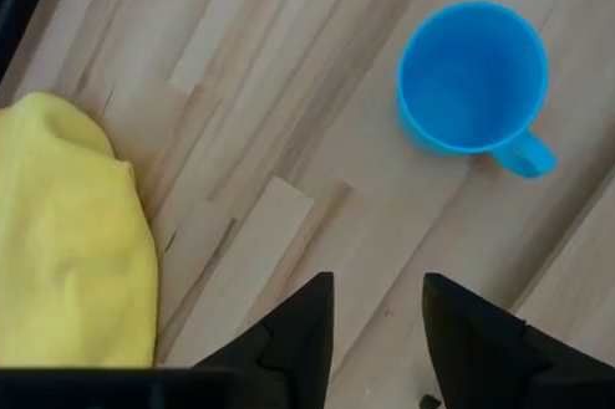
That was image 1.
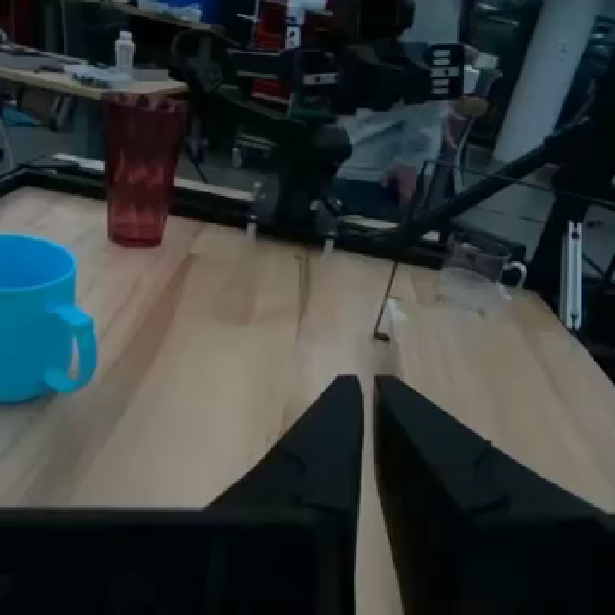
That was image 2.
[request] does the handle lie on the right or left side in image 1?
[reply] Right
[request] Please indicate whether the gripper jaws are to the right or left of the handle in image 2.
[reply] Right
